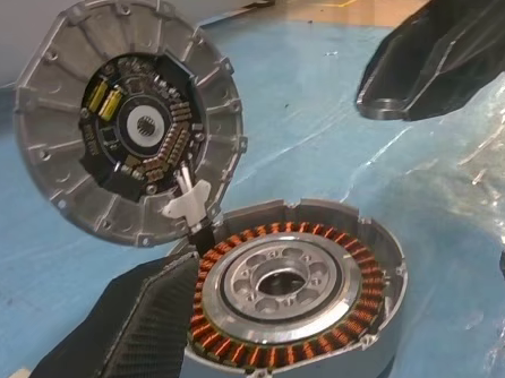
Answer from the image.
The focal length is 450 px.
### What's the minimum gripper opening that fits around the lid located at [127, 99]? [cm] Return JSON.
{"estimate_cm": 8}

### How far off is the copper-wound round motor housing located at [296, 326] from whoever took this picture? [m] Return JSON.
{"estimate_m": 0.15}

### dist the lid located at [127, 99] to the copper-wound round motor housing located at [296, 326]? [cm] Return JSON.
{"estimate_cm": 10}

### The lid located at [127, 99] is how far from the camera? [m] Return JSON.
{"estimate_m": 0.16}

